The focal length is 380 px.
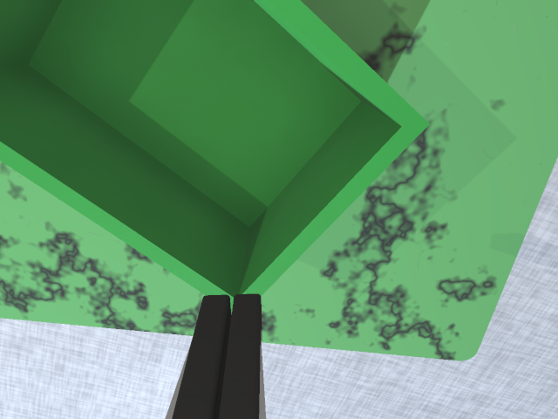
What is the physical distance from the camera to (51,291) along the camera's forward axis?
0.949 ft

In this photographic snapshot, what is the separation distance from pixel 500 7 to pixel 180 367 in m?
0.34

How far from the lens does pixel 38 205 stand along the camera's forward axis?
0.857 ft

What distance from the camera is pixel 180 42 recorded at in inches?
8.57

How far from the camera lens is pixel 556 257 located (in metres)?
0.28

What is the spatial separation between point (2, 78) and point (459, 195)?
0.918ft

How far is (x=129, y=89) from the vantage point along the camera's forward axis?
0.23m

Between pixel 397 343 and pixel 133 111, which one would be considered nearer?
pixel 133 111

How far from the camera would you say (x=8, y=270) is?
28.2cm

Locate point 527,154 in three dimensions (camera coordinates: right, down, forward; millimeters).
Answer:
(161, -36, 246)

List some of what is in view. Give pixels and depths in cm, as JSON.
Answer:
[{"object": "bin", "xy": [168, 120], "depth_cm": 23.5}]

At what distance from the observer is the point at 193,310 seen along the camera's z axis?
296mm

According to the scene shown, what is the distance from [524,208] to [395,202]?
0.292 ft

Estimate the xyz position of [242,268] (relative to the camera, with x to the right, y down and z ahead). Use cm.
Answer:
(-2.1, 3.3, 21.4)

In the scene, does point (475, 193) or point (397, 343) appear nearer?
point (475, 193)

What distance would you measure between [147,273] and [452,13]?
262mm

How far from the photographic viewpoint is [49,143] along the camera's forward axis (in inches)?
7.04
